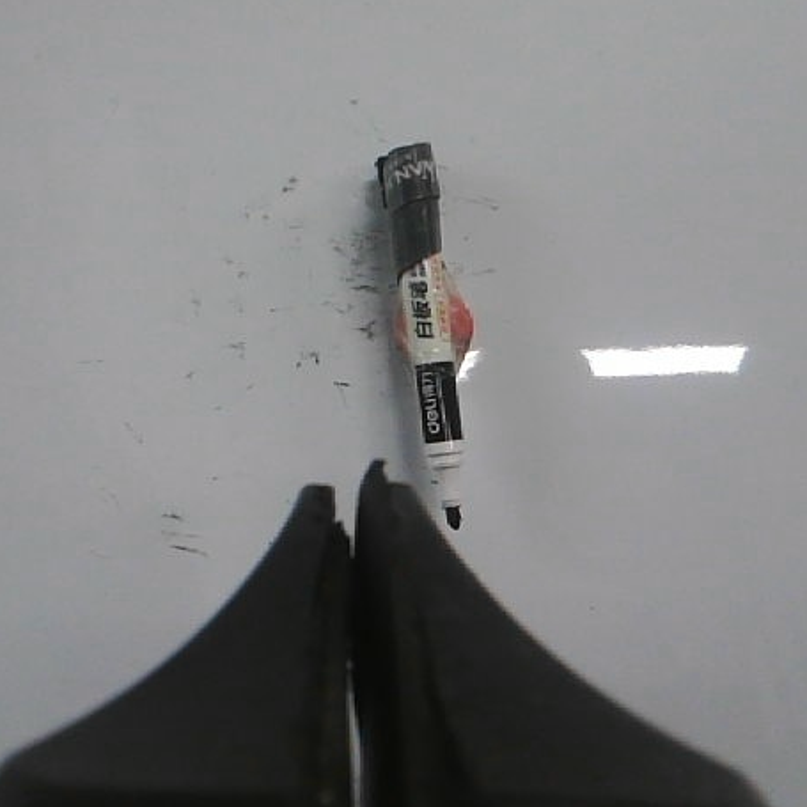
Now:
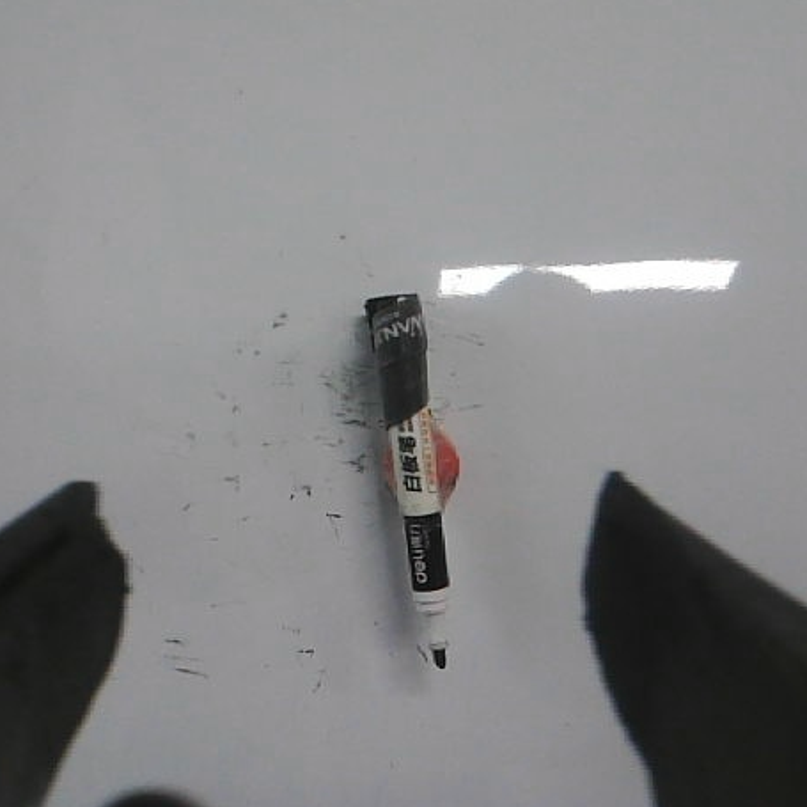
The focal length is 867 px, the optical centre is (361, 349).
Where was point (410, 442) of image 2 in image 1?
[422, 287]
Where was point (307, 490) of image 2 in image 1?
[315, 357]
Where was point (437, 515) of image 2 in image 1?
[450, 364]
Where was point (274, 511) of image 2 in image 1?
[280, 379]
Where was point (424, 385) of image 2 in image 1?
[437, 232]
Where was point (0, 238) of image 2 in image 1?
[11, 106]
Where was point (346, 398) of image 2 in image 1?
[356, 263]
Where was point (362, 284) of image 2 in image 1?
[373, 149]
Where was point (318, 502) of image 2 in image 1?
[326, 370]
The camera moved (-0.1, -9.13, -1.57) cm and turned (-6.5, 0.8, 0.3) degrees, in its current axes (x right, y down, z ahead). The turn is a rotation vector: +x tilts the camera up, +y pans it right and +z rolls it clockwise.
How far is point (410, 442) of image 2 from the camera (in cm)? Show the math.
In image 1: (422, 287)
Lens distortion: small
Without the rotation = (422, 287) rotated by (6.5, -0.8, -0.3) degrees = (410, 187)
Shift in y = 187 − 442 = -255 px
Pixels from centre = 187 − 349 = -162 px
Depth = (focal length × move down − pixels from centre × move ahead) ÷ shift = (867 × (-9.13) − (-162) × (-1.57)) ÷ (-255) = (-7915.71 − 254.34) ÷ (-255) = -8170.05 ÷ (-255) = 32.0 cm
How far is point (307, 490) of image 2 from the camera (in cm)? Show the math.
In image 1: (315, 357)
Lens distortion: small
Without the rotation = (315, 357) rotated by (6.5, -0.8, -0.3) degrees = (302, 259)
Shift in y = 259 − 490 = -231 px
Pixels from centre = 259 − 349 = -90 px
Depth = (focal length × move down − pixels from centre × move ahead) ÷ shift = (867 × (-9.13) − (-90) × (-1.57)) ÷ (-231) = (-7915.71 − 141.3) ÷ (-231) = -8057.01 ÷ (-231) = 34.9 cm
